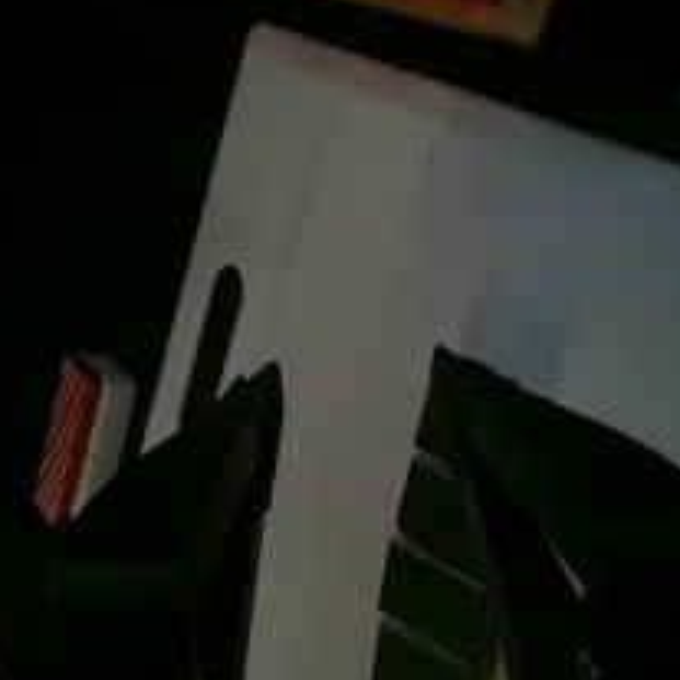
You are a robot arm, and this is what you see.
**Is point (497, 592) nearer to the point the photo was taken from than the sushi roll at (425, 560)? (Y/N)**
Y

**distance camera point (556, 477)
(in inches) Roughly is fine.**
3 in

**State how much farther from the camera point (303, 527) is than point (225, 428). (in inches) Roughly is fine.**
5 in

